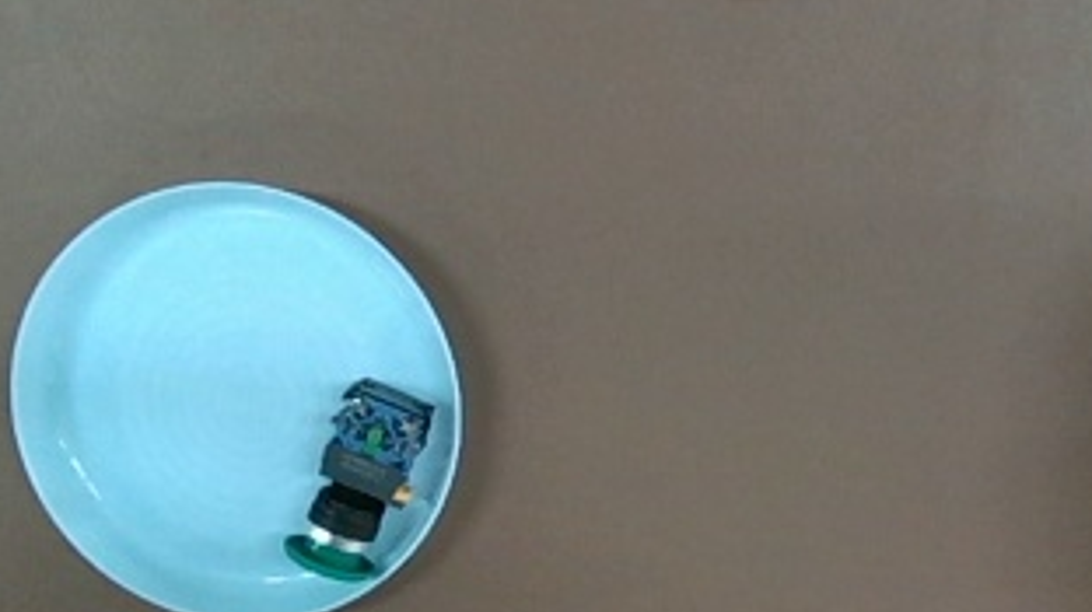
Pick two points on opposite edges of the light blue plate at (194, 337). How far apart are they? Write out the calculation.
Physical span ≈ 18.4 cm
Edges: (12, 403), (460, 403)
Apparent span = 460 − 12 = 448 px
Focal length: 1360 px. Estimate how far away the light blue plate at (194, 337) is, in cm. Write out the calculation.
Depth = focal length × physical span ÷ apparent span = 1360 × 18.4 ÷ 448 = 55.9 cm
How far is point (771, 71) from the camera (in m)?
0.55
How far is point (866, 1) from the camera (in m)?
0.54
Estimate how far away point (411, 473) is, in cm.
56.5
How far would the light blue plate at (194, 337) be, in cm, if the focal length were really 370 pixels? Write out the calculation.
Depth = focal length × physical span ÷ apparent span = 370 × 18.4 ÷ 448 = 15.2 cm
